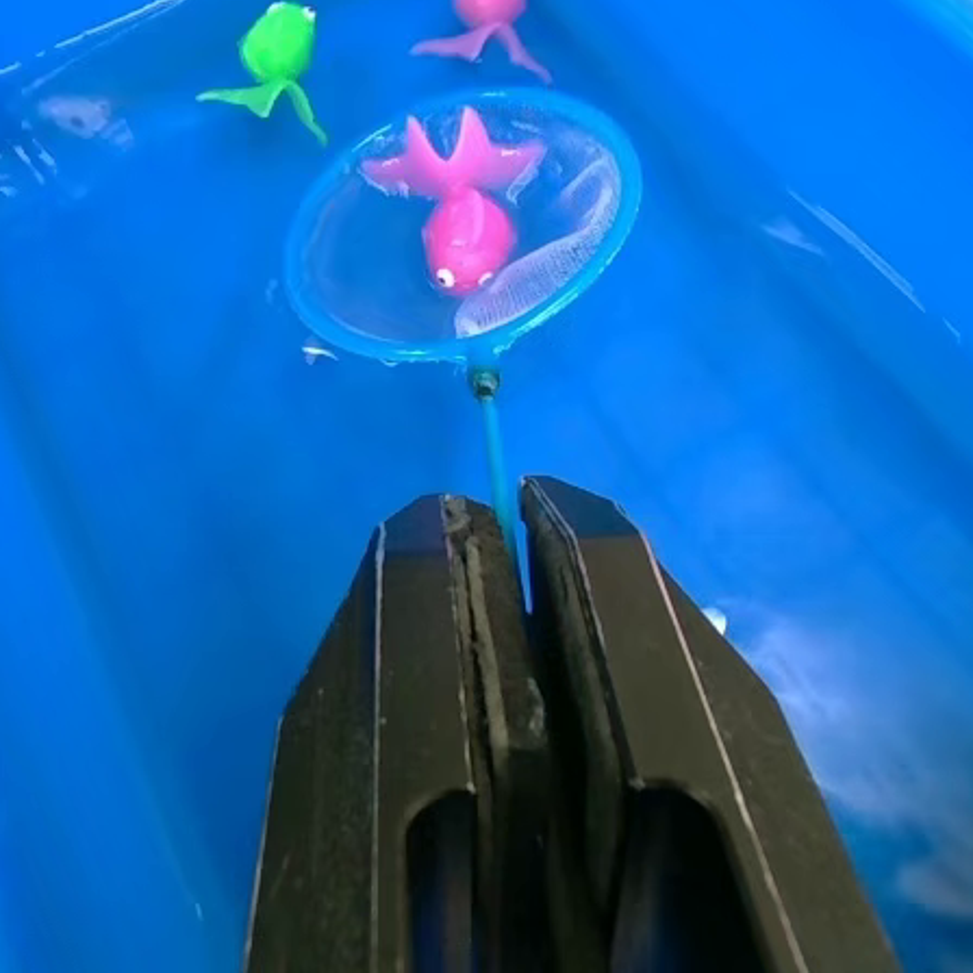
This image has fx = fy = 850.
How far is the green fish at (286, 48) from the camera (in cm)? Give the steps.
True size ~ 2.9 cm
Opposite edges: (262, 118), (302, 5)
Size in pixels = sqrt((302 - 262)**2 + (118 - 5)**2) = 120 px
Distance = focal length * true size / size in pixels = 850 * 2.9 / 120 = 20.5 cm
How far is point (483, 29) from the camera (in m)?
0.218
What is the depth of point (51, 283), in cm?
21.0
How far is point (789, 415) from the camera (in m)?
0.168
